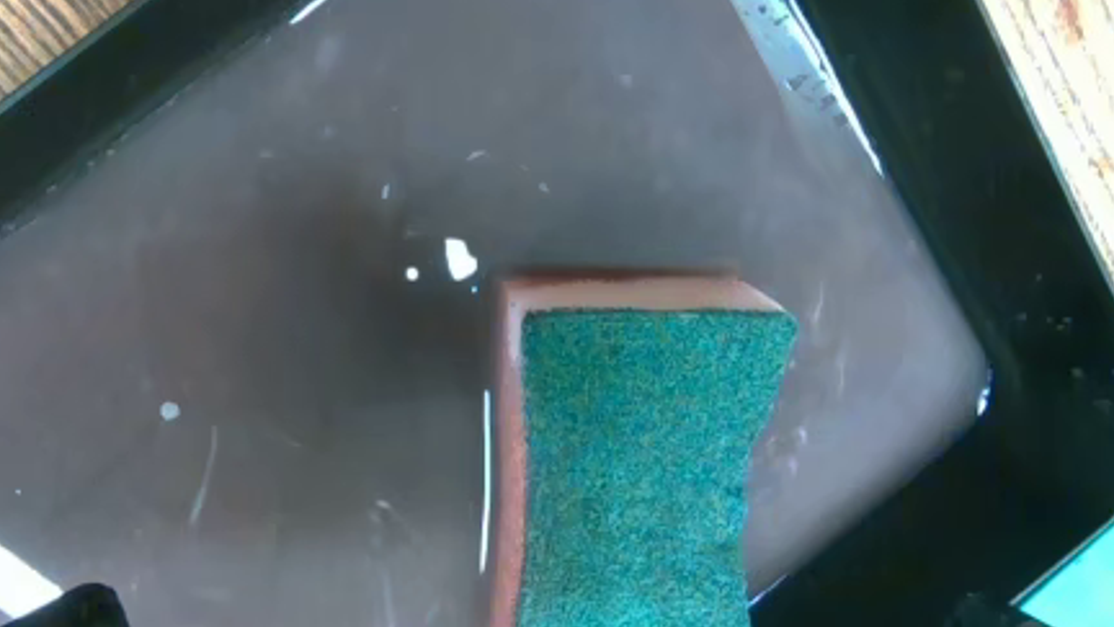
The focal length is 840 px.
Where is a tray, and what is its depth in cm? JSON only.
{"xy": [1032, 478], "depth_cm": 19.2}
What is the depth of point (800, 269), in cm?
19.1
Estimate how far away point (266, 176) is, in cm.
16.1
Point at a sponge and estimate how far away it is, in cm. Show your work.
Position in the image: (643, 359)
Opposite edges: (499, 503), (744, 513)
Apparent span = √((744 − 499)² + (513 − 503)²) = 245 px
Physical span ≈ 5.0 cm
Depth = focal length × physical span ÷ apparent span = 840 × 5.0 ÷ 245 = 17.1 cm
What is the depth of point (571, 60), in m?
0.169
